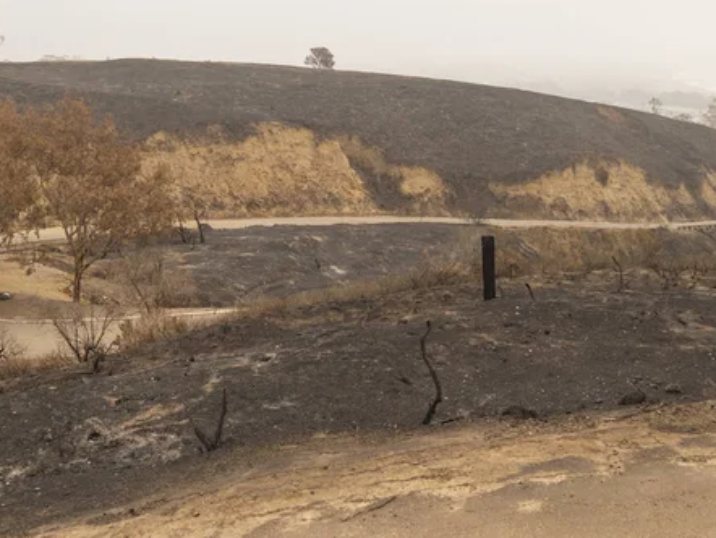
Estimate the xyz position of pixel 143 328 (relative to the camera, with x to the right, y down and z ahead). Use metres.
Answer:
(-4.63, 1.27, 15.10)

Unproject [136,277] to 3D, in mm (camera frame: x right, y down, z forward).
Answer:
(-7648, 306, 24196)

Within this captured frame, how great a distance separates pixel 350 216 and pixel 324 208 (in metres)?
2.06

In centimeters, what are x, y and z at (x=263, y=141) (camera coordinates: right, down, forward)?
(-646, -866, 4813)

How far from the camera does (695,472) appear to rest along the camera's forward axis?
7.70 metres

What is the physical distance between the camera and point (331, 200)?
46956mm

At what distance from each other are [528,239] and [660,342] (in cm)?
2908

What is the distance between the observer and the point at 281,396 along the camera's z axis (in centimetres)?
1060

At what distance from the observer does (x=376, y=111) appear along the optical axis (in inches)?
2235

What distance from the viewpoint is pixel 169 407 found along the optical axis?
33.9 feet

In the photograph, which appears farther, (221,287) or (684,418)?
(221,287)

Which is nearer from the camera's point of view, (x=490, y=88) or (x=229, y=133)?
(x=229, y=133)

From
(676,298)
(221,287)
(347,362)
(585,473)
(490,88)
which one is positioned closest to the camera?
(585,473)

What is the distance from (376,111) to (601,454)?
50809mm

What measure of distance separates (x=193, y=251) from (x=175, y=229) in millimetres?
2093

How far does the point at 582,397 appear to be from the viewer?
1046 centimetres

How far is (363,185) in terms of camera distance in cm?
4834

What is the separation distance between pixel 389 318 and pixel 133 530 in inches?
322

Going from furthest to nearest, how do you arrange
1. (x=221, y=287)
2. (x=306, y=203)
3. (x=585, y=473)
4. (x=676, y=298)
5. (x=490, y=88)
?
(x=490, y=88), (x=306, y=203), (x=221, y=287), (x=676, y=298), (x=585, y=473)

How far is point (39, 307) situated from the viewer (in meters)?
21.7

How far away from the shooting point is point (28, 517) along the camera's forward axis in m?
7.52

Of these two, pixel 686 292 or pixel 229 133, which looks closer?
pixel 686 292

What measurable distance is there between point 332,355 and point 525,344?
132 inches
